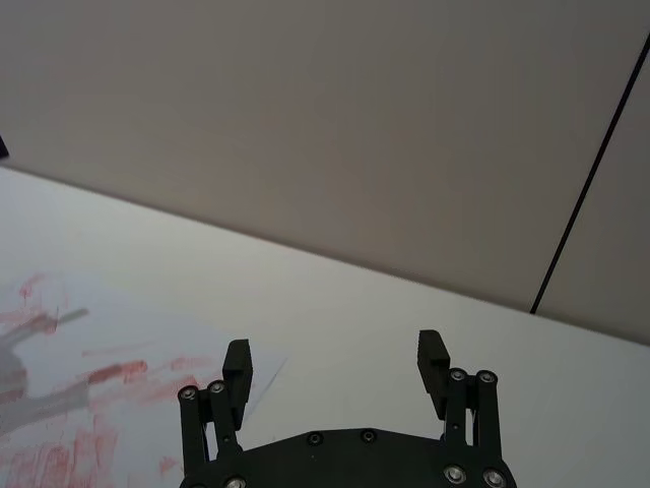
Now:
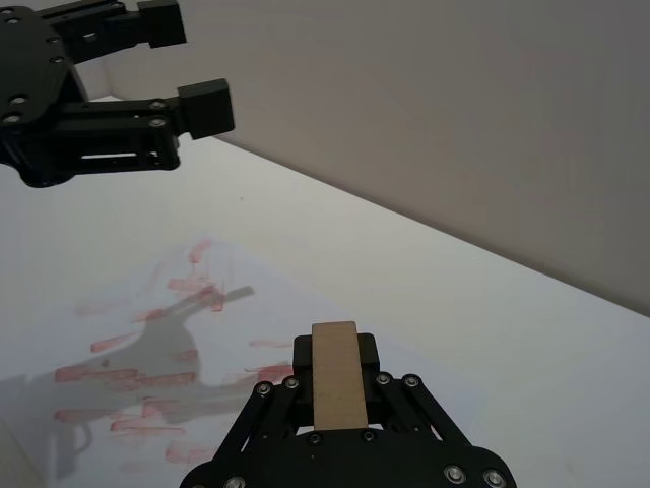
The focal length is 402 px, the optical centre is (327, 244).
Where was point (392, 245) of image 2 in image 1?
[221, 258]
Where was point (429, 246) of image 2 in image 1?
[253, 255]
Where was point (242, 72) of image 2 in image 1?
[75, 118]
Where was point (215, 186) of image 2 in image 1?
[52, 224]
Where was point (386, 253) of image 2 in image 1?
[215, 265]
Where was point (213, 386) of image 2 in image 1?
[42, 397]
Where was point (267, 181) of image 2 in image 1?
[107, 216]
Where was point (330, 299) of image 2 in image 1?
[161, 307]
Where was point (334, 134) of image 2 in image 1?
[168, 169]
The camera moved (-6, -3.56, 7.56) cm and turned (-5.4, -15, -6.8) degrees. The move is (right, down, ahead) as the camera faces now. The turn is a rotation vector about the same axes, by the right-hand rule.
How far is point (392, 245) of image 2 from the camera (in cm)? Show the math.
Match in image 1: (221, 258)
Lens distortion: small
Corrected for the turn = (221, 258) rotated by (5.4, 15, 6.8) degrees = (330, 214)
Disparity in x = 330 − 392 = -62 px
Pixels from centre = 330 − 327 = 3 px
Depth = (focal length × move right − pixels from centre × move ahead) ÷ disparity = (402 × (-6) − 3 × 7.56) ÷ (-62) = (-2412 − 22.68) ÷ (-62) = -2434.68 ÷ (-62) = 39.3 cm
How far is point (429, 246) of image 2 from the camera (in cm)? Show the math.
Match in image 1: (253, 255)
Lens distortion: small
Corrected for the turn = (253, 255) rotated by (5.4, 15, 6.8) degrees = (360, 215)
Disparity in x = 360 − 429 = -69 px
Pixels from centre = 360 − 327 = 33 px
Depth = (focal length × move right − pixels from centre × move ahead) ÷ disparity = (402 × (-6) − 33 × 7.56) ÷ (-69) = (-2412 − 249.48) ÷ (-69) = -2661.48 ÷ (-69) = 38.6 cm
